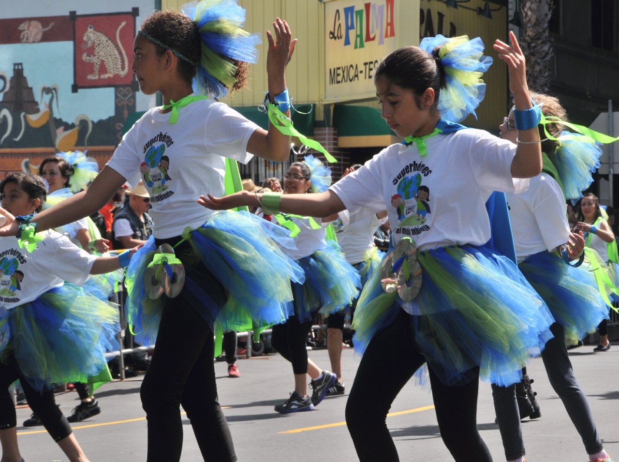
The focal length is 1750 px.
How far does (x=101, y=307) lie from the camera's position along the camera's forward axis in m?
11.8

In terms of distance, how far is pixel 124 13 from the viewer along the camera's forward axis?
3666 centimetres

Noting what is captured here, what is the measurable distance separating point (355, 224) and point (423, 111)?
11996 millimetres

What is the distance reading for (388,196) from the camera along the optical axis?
7516 millimetres

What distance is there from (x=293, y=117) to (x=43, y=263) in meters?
21.9

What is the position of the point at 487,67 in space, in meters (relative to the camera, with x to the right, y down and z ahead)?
(0.79, -0.72, 7.74)

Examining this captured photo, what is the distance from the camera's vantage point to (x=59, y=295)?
443 inches

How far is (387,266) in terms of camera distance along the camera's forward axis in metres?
7.45

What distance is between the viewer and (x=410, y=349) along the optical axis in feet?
23.3

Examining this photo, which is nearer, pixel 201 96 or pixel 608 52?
pixel 201 96

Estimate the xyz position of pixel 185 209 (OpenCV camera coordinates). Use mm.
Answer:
(-555, -96, 7844)

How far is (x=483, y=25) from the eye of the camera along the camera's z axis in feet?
121

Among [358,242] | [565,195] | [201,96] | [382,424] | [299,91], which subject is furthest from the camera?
[299,91]

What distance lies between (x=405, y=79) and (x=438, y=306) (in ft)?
3.21

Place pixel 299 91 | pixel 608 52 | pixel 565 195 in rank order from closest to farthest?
pixel 565 195, pixel 299 91, pixel 608 52

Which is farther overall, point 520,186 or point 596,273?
point 596,273

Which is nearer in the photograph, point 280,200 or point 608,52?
point 280,200

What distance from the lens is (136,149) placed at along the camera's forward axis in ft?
27.0

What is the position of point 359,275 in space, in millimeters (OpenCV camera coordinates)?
(508, 451, 17703)

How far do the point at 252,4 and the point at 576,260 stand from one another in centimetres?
2448

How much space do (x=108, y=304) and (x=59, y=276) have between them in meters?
1.41

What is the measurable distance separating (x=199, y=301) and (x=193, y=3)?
1694 millimetres

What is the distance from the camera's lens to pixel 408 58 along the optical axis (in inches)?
287
